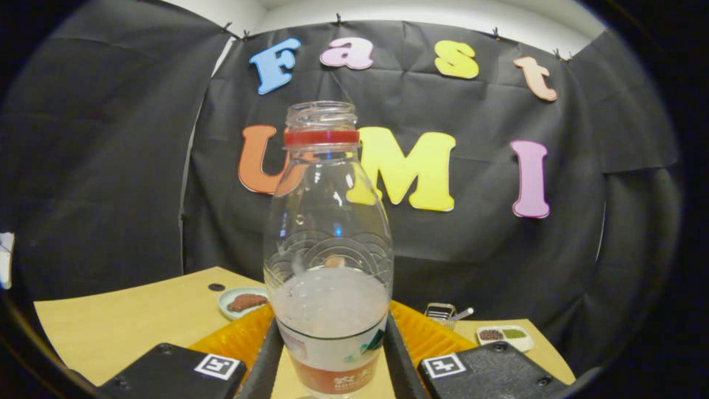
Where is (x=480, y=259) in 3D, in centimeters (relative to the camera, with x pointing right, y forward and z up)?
(40.5, 66.8, -21.1)

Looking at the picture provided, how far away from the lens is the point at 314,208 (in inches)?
3.53

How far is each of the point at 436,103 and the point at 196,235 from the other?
1.20 metres

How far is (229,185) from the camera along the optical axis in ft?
2.98

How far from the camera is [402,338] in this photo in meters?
0.09

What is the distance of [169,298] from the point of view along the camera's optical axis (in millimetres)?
477

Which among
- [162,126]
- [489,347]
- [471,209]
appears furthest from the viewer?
[162,126]

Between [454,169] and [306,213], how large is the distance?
74.2 cm

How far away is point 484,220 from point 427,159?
0.957ft

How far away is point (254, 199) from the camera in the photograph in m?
0.87

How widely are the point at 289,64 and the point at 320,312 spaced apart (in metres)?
1.25

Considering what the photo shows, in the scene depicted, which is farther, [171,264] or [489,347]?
[171,264]

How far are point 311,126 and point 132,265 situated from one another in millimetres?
1165

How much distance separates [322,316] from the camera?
0.287 ft

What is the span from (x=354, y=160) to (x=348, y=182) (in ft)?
0.04

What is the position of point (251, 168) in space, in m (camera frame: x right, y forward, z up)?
(-0.414, 0.900, 0.148)

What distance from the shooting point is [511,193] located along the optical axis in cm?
66.7

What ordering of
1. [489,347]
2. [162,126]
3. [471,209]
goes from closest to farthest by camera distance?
[489,347] → [471,209] → [162,126]

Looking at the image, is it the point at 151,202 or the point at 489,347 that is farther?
the point at 151,202

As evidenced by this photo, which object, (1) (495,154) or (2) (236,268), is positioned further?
(2) (236,268)

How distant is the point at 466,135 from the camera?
746 mm

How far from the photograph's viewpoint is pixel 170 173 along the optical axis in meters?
0.88

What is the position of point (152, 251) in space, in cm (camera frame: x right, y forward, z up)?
(-90.8, 78.1, -26.7)
